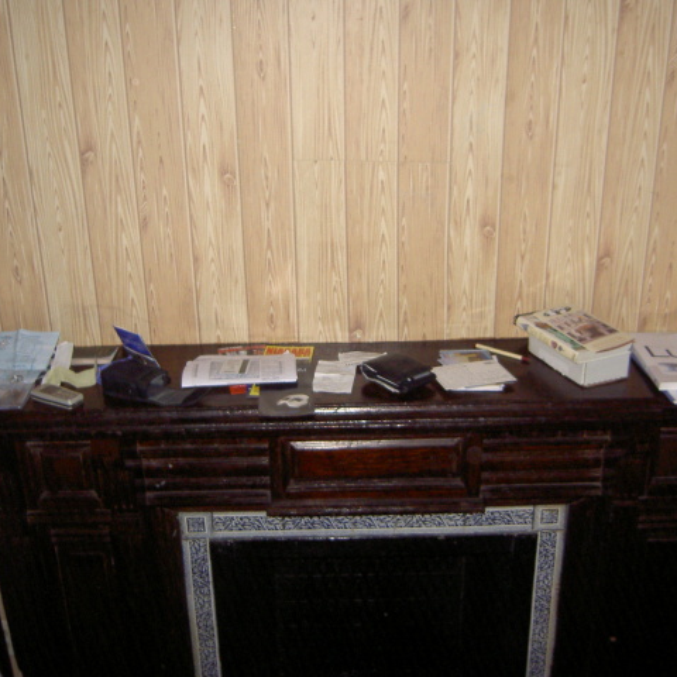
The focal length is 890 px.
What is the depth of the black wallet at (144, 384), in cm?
169.4
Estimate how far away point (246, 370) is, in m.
1.748
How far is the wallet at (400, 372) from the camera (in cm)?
173.9
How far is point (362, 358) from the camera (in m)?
1.837
